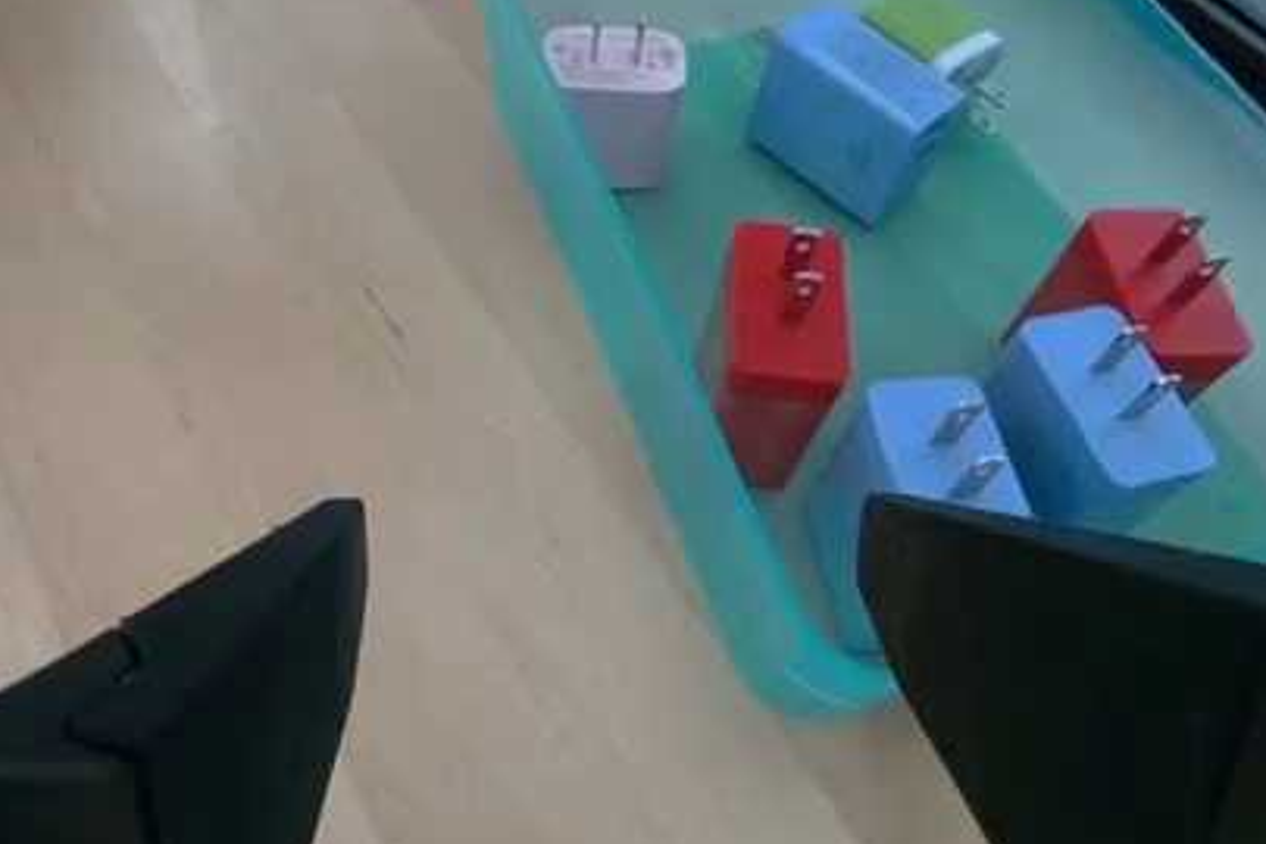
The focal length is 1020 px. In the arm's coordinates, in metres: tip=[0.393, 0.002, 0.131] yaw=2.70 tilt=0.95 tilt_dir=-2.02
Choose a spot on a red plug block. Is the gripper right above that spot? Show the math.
Red plug block: at (773, 361)
Going straight down, the gripper lands at: (567, 814)
Gap right in the picture ≈ 0.047 m
Gap up in the picture ≈ 0.088 m
Picture right, in the arm's axes = (cos(yaw), sin(yaw)) = (cos(2.70), sin(2.70)) = (-0.904, 0.427)
Picture up, in the arm's axes = (-sin(yaw), cos(yaw)) = (-0.427, -0.904)
Move = gap right · picture right + gap up · picture up = 0.047 · (-0.904, 0.427) + 0.088 · (-0.427, -0.904) = (-0.080, -0.059) m
New position = tip + move = (0.393, 0.002) + (-0.080, -0.059) = (0.313, -0.057) m
Length of the move = √((-0.080)² + (-0.059)²) = 0.099 m
Lined up (within 0.02 m)? 0.099 ≥ 0.02, so no
